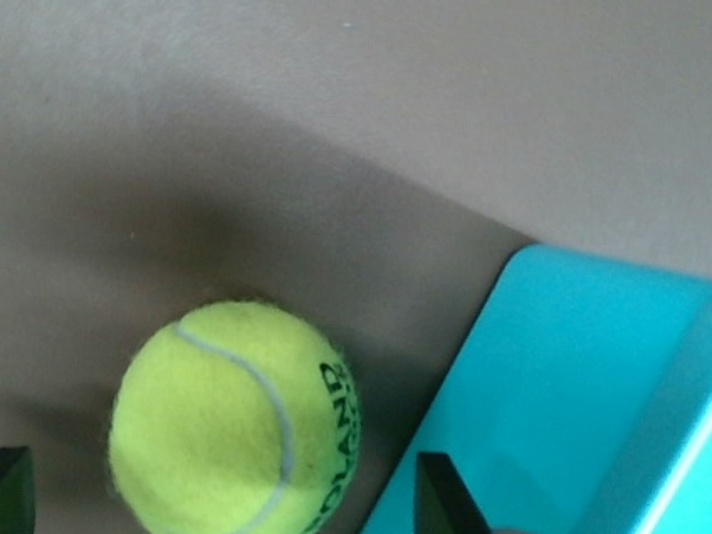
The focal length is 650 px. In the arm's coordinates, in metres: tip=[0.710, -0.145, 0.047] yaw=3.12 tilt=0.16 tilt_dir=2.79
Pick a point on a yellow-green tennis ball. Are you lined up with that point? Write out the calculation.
Yellow-green tennis ball: at (232, 442)
Where the gripper would land: (229, 467)
Error right in the image ≈ 0.000 m
Error up in the image ≈ 0.014 m
Image right, in the arm's axes = (cos(yaw), sin(yaw)) = (cos(3.12), sin(3.12)) = (-1.000, 0.022)
Image up, in the arm's axes = (-sin(yaw), cos(yaw)) = (-0.022, -1.000)
Move = error right × image right + error up × image up = 0.000 × (-1.000, 0.022) + 0.014 × (-0.022, -1.000) = (0.000, -0.014) m
New position = tip + move = (0.710, -0.145) + (0.000, -0.014) = (0.710, -0.159) m
Length of the move = √(0.000² + (-0.014)²) = 0.014 m
Lined up (within 0.02 m)? 0.014 < 0.02, so yes
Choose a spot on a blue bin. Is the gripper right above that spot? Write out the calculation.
Blue bin: at (617, 413)
Where the gripper would land: (229, 467)
Error right in the image ≈ 0.082 m
Error up in the image ≈ 0.023 m
Image right, in the arm's axes = (cos(yaw), sin(yaw)) = (cos(3.12), sin(3.12)) = (-1.000, 0.022)
Image up, in the arm's axes = (-sin(yaw), cos(yaw)) = (-0.022, -1.000)
Move = error right × image right + error up × image up = 0.082 × (-1.000, 0.022) + 0.023 × (-0.022, -1.000) = (-0.083, -0.021) m
New position = tip + move = (0.710, -0.145) + (-0.083, -0.021) = (0.627, -0.166) m
Length of the move = √((-0.083)² + (-0.021)²) = 0.086 m
Lined up (within 0.02 m)? 0.086 ≥ 0.02, so no
